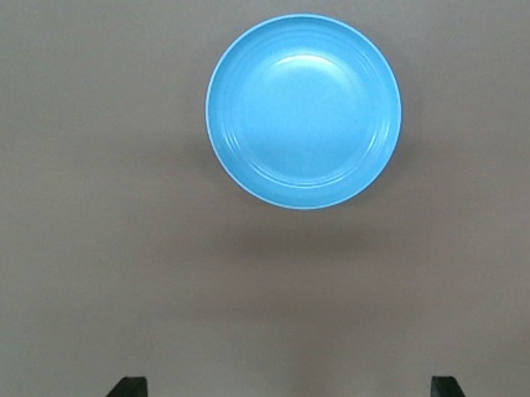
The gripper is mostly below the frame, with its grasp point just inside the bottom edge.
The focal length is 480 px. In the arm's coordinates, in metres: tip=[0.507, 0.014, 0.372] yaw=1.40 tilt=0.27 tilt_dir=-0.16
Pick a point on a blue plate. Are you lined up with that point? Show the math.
Blue plate: at (305, 113)
Where the gripper would land: (309, 141)
Gap right in the image ≈ -0.003 m
Gap up in the image ≈ 0.029 m
Image right, in the arm's axes = (cos(yaw), sin(yaw)) = (cos(1.40), sin(1.40)) = (0.170, 0.985)
Image up, in the arm's axes = (-sin(yaw), cos(yaw)) = (-0.985, 0.170)
Move = gap right × image right + gap up × image up = -0.003 × (0.170, 0.985) + 0.029 × (-0.985, 0.170) = (-0.029, 0.002) m
Goal = tip + move = (0.507, 0.014) + (-0.029, 0.002) = (0.478, 0.016) m
Length of the move = √((-0.029)² + 0.002²) = 0.029 m
Lined up (within 0.02 m)? 0.029 ≥ 0.02, so no
